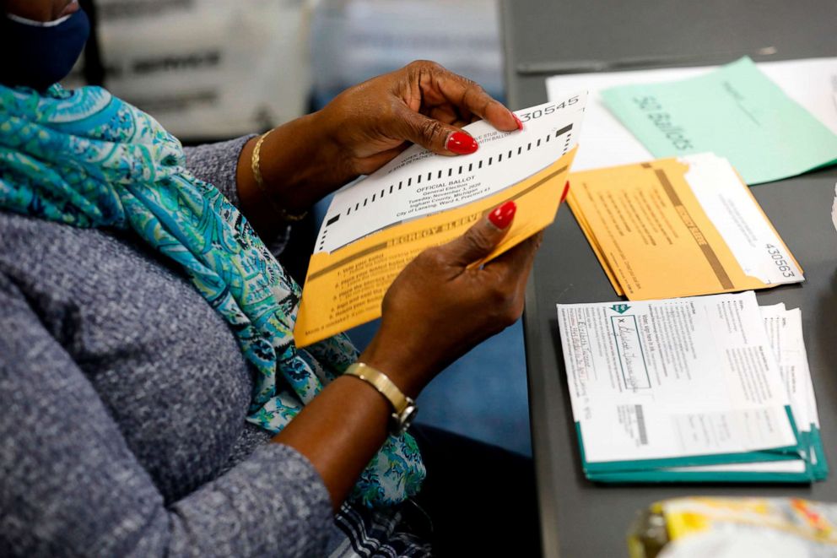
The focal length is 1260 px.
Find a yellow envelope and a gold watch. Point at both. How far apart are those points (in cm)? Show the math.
Yellow envelope: pixel (395, 246), depth ≈ 93.2 cm
Gold watch: pixel (390, 393), depth ≈ 87.6 cm
Offset in the image plane ≈ 10.3 cm
Depth offset = 93.2 − 87.6 = 5.6 cm
Straight-line distance = √(offset in the image plane² + depth offset²) = √(10.3² + 5.6²) = 11.7 cm
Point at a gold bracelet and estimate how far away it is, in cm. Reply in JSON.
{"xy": [264, 188], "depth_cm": 111.3}
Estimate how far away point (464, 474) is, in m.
1.082
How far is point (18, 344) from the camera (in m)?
0.762
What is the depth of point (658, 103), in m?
1.184
